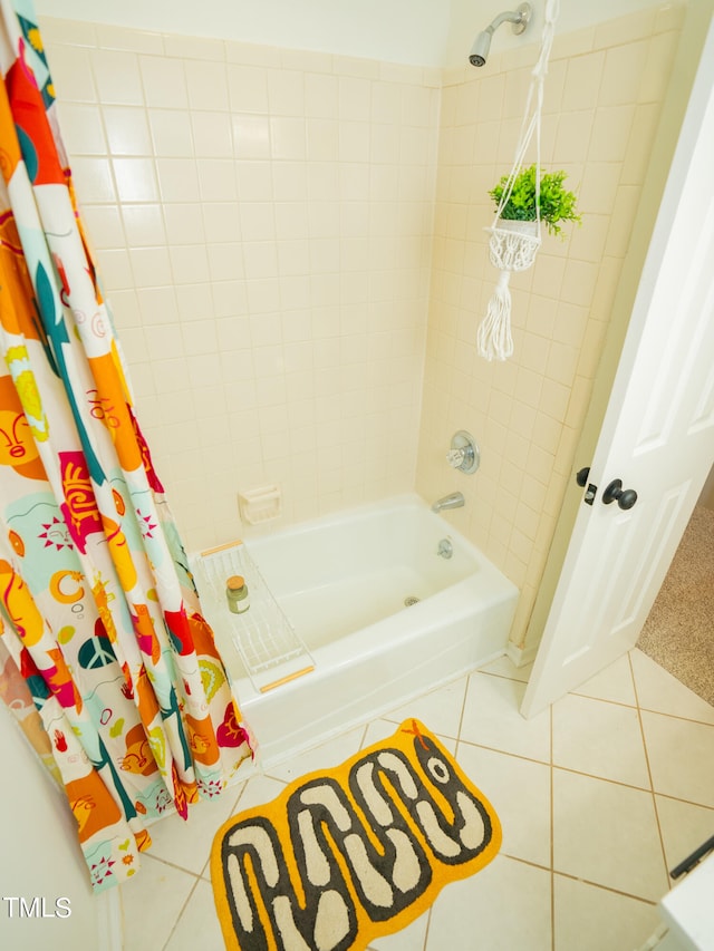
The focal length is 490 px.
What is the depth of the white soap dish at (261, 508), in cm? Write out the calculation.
Edges: (238, 505), (281, 505)
Real size ≈ 16.8 cm
Apparent size = 281 − 238 = 43 px
Depth = focal length × real size ÷ apparent size = 490 × 16.8 ÷ 43 = 191.4 cm
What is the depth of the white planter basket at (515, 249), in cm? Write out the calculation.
Edges: (514, 220), (514, 273)
Real size ≈ 11.6 cm
Apparent size = 273 − 220 = 53 px
Depth = focal length × real size ÷ apparent size = 490 × 11.6 ÷ 53 = 107.2 cm
